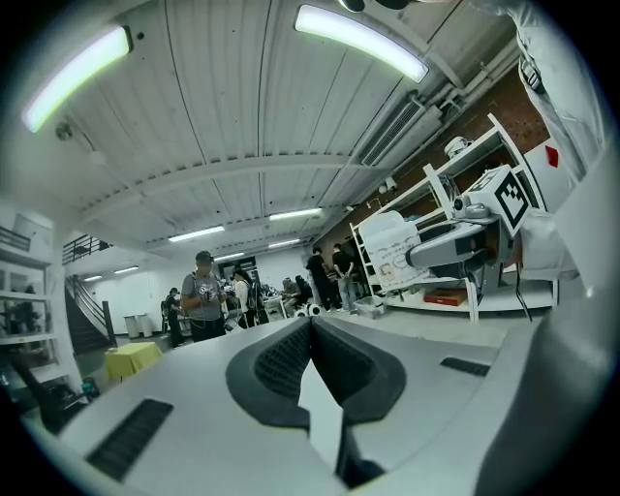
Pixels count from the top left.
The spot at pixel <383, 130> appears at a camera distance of 71.7 in.
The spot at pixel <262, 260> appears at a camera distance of 207.5 in.
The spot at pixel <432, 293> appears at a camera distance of 79.1 in.
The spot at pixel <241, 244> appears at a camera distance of 203.0 in.
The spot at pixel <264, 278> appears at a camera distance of 203.3 in.
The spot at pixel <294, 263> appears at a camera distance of 220.0 in.
